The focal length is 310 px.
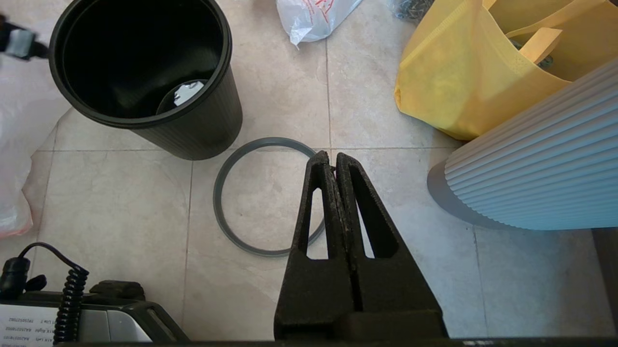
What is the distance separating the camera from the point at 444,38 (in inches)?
21.93

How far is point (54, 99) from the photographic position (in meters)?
0.633

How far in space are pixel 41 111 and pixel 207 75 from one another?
1.104 feet

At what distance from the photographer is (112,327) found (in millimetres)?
371

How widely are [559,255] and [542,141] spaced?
44.9cm

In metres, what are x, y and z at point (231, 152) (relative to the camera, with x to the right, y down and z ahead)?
(-0.177, -0.050, 0.691)

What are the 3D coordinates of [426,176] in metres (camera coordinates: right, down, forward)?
(0.257, 0.004, 0.692)

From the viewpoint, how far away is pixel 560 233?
67.4 cm

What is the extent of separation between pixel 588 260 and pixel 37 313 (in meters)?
0.971

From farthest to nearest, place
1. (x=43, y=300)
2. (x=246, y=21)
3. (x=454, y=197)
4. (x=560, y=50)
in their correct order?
(x=246, y=21) > (x=454, y=197) > (x=560, y=50) > (x=43, y=300)

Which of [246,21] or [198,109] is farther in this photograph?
[246,21]

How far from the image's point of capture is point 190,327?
606 mm

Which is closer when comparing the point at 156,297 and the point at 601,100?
the point at 601,100

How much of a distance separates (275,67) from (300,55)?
0.064m

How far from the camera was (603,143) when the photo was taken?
0.302 metres

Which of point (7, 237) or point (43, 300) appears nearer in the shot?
point (43, 300)

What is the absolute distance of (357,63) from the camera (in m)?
0.738

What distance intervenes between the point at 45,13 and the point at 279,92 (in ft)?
2.032

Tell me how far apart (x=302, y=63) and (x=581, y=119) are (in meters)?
0.554

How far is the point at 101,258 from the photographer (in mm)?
628

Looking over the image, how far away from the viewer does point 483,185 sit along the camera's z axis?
497mm

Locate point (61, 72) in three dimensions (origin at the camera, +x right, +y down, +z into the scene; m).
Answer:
(-0.364, -0.149, 0.448)

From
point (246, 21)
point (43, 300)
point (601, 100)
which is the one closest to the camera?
point (601, 100)
